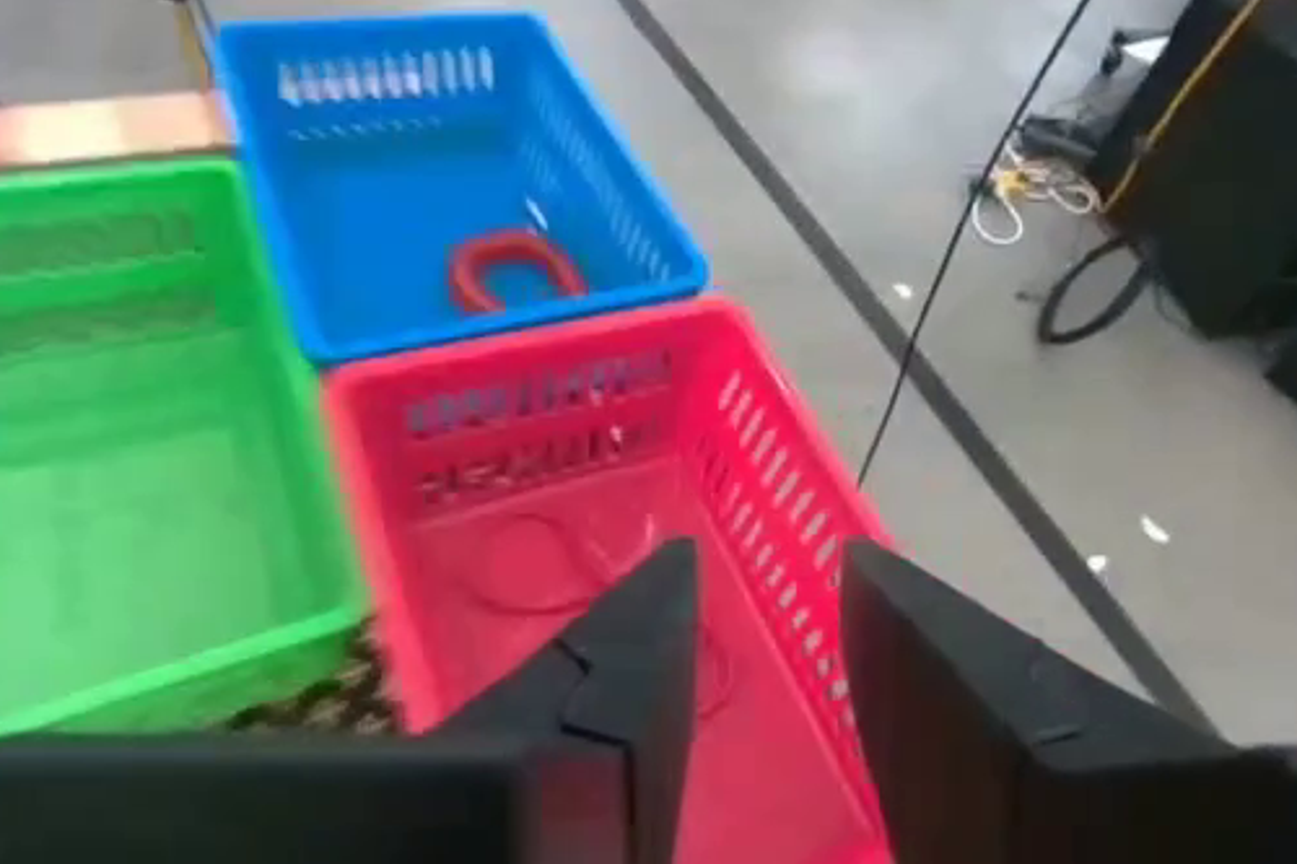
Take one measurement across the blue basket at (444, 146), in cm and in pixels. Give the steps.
Physical span ≈ 11.1 cm
Opposite edges: (258, 199), (617, 129)
Apparent span = √((617 - 258)² + (199 - 129)²) = 366 px
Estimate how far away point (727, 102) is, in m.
2.231
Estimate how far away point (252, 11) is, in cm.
212.1
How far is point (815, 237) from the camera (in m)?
1.944
